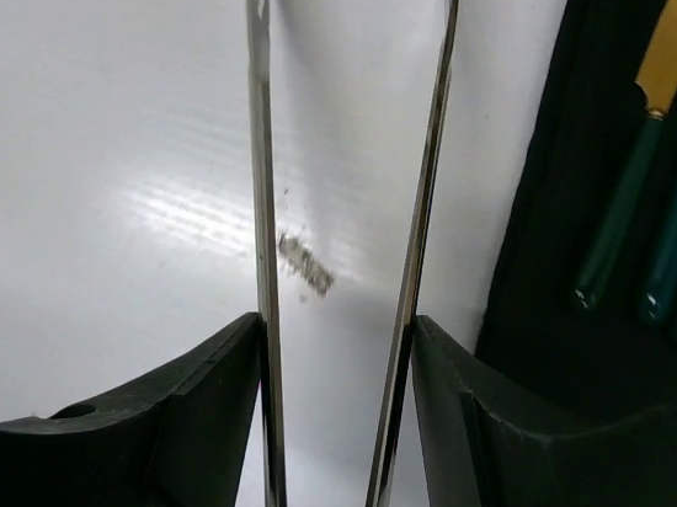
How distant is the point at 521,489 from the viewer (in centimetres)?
5.2

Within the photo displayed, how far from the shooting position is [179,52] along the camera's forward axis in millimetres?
219

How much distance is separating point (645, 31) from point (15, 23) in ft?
0.901

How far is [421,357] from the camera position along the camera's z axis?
12.6 centimetres

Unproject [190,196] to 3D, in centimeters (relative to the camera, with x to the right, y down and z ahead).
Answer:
(-6.6, -2.5, 21.7)

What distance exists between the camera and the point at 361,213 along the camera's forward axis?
0.686ft

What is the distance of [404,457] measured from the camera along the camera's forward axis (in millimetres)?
205

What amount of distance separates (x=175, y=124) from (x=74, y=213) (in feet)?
0.201

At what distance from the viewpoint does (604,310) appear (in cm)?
18.7

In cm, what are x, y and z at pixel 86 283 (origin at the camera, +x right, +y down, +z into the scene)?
(-11.4, 1.4, 22.0)

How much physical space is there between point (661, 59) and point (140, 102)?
0.722ft

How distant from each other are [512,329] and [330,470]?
3.90 inches

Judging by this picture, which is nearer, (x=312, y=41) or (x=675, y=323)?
(x=675, y=323)

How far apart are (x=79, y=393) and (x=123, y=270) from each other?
6.0 centimetres

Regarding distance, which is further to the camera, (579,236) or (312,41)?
(312,41)

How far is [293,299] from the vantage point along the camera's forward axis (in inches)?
8.31

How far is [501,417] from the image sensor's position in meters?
0.071

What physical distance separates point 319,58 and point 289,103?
24 mm

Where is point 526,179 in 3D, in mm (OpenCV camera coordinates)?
(78, -31, 198)

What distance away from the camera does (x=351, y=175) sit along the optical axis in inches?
8.27
